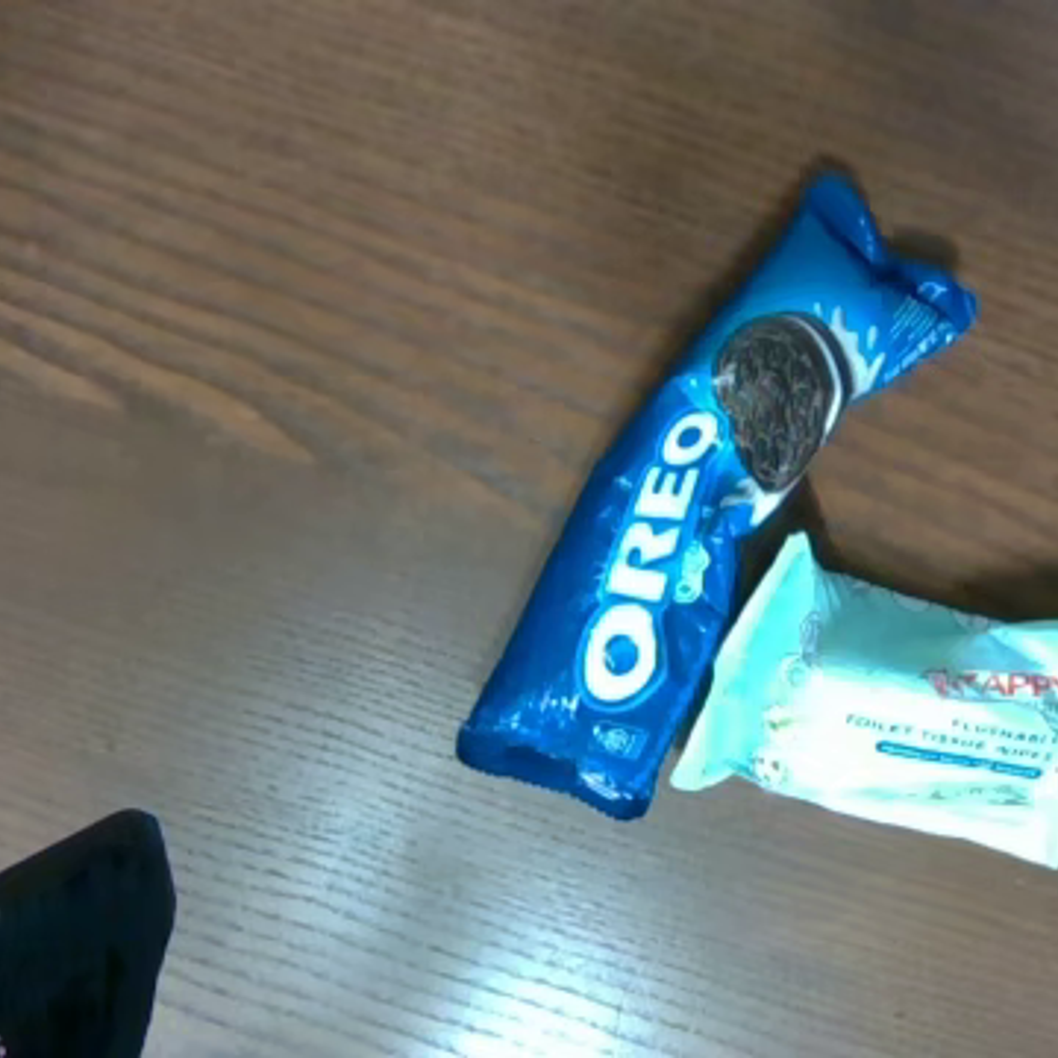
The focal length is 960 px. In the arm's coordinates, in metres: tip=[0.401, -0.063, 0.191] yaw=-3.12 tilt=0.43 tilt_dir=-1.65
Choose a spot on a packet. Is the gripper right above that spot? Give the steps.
Packet: at (900, 709)
Going straight down, the gripper lands at: (588, 631)
Offset right in the picture ≈ 0.085 m
Offset up in the picture ≈ -0.020 m
Picture right, in the arm's axes = (cos(yaw), sin(yaw)) = (cos(-3.12), sin(-3.12)) = (-1.000, -0.022)
Picture up, in the arm's axes = (-sin(yaw), cos(yaw)) = (0.022, -1.000)
Move = offset right × picture right + offset up × picture up = 0.085 × (-1.000, -0.022) + (-0.020) × (0.022, -1.000) = (-0.085, 0.018) m
New position = tip + move = (0.401, -0.063) + (-0.085, 0.018) = (0.316, -0.045) m
Length of the move = √((-0.085)² + 0.018²) = 0.087 m
Lined up (within 0.02 m)? 0.087 ≥ 0.02, so no
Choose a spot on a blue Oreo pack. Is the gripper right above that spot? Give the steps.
Blue Oreo pack: at (841, 312)
Going straight down, the gripper lands at: (588, 631)
Offset right in the picture ≈ 0.069 m
Offset up in the picture ≈ 0.089 m
Picture right, in the arm's axes = (cos(yaw), sin(yaw)) = (cos(-3.12), sin(-3.12)) = (-1.000, -0.022)
Picture up, in the arm's axes = (-sin(yaw), cos(yaw)) = (0.022, -1.000)
Move = offset right × picture right + offset up × picture up = 0.069 × (-1.000, -0.022) + 0.089 × (0.022, -1.000) = (-0.067, -0.091) m
New position = tip + move = (0.401, -0.063) + (-0.067, -0.091) = (0.334, -0.154) m
Length of the move = √((-0.067)² + (-0.091)²) = 0.113 m
Lined up (within 0.02 m)? 0.113 ≥ 0.02, so no
